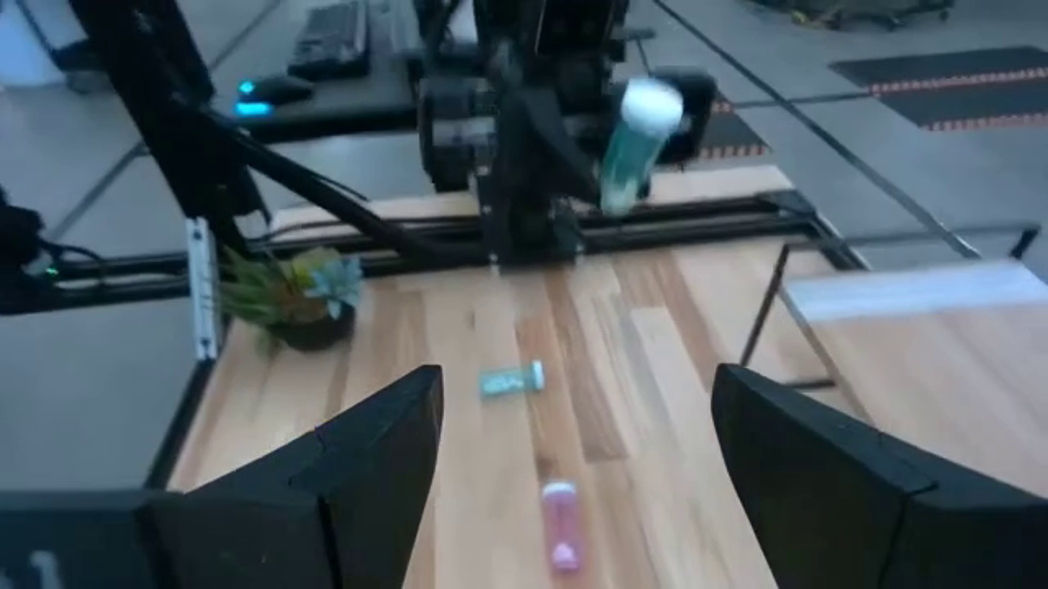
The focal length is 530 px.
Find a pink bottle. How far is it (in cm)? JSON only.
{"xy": [559, 491], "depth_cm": 42.1}
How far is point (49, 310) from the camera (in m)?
0.63
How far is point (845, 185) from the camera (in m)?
2.48
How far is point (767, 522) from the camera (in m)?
0.09
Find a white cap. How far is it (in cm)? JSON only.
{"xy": [652, 100], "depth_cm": 22.6}
